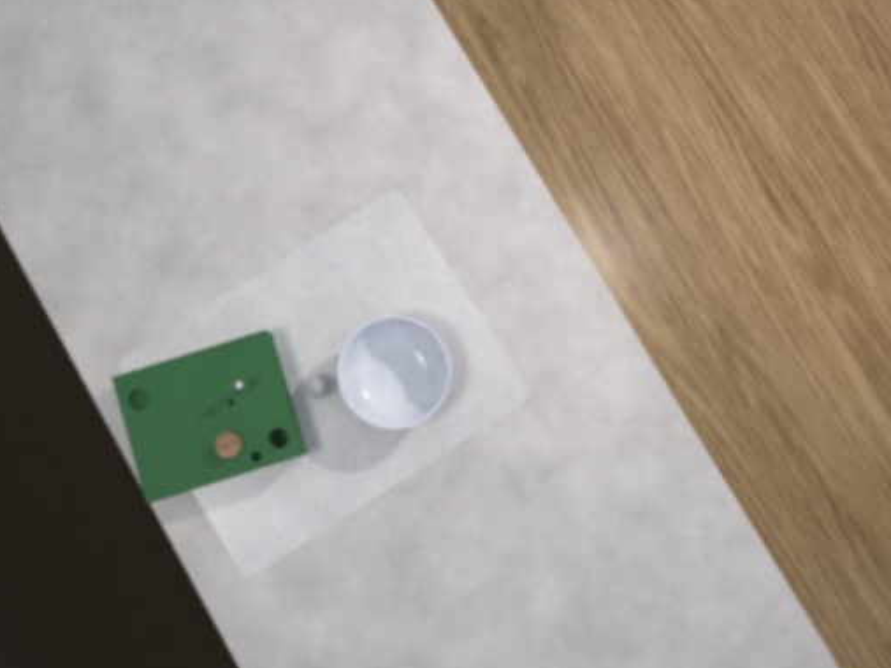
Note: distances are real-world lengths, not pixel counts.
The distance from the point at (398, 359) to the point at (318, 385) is 9.1cm.
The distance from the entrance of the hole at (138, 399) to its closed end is 0.8cm.
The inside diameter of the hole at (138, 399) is 2.3cm.
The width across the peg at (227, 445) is 2.5cm.
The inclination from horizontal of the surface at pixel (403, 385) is 0 degrees.
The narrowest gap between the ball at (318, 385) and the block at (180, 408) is 1.9cm.
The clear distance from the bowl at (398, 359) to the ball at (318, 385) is 1.8cm.
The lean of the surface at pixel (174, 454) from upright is 90 degrees.
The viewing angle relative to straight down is 8 degrees.
